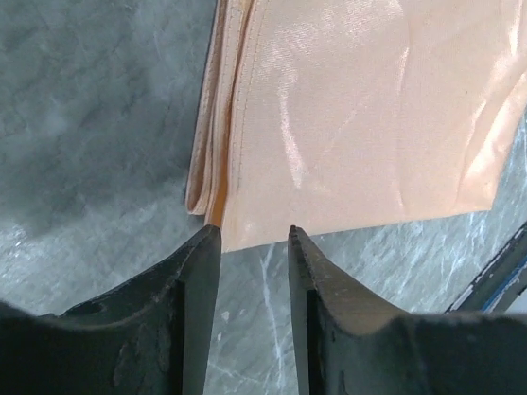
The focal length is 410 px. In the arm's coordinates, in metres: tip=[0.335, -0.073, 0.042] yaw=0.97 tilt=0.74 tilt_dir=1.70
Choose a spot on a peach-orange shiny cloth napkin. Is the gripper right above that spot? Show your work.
Peach-orange shiny cloth napkin: at (380, 49)
Where the gripper would land: (219, 204)
Error right in the picture ≈ 0.096 m
Error up in the picture ≈ 0.056 m
Picture right, in the arm's axes = (cos(yaw), sin(yaw)) = (cos(0.97), sin(0.97)) = (0.565, 0.825)
Picture up, in the arm's axes = (-sin(yaw), cos(yaw)) = (-0.825, 0.565)
Move = error right × picture right + error up × picture up = 0.096 × (0.565, 0.825) + 0.056 × (-0.825, 0.565) = (0.008, 0.111) m
Goal = tip + move = (0.335, -0.073) + (0.008, 0.111) = (0.343, 0.038) m
Distance to move = √(0.008² + 0.111²) = 0.111 m
Lined up (within 0.02 m)? 0.111 ≥ 0.02, so no
